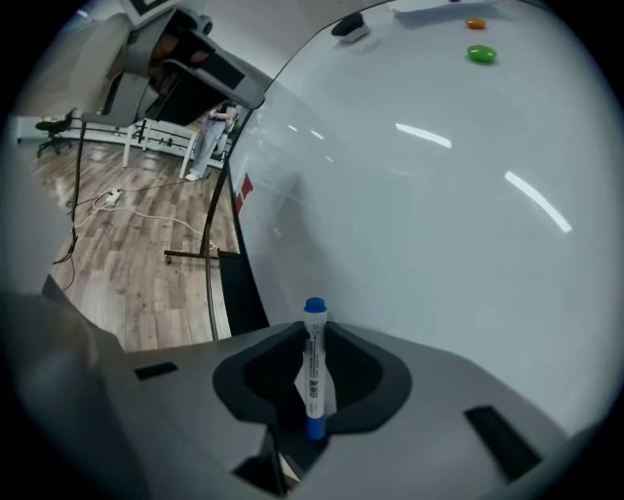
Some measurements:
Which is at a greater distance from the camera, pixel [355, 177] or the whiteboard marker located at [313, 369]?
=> pixel [355, 177]
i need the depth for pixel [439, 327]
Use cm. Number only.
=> 6.6
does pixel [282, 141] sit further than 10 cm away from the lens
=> Yes.
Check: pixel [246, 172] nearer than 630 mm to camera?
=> Yes.
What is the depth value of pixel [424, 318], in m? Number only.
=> 0.074
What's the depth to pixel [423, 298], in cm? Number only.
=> 7.6
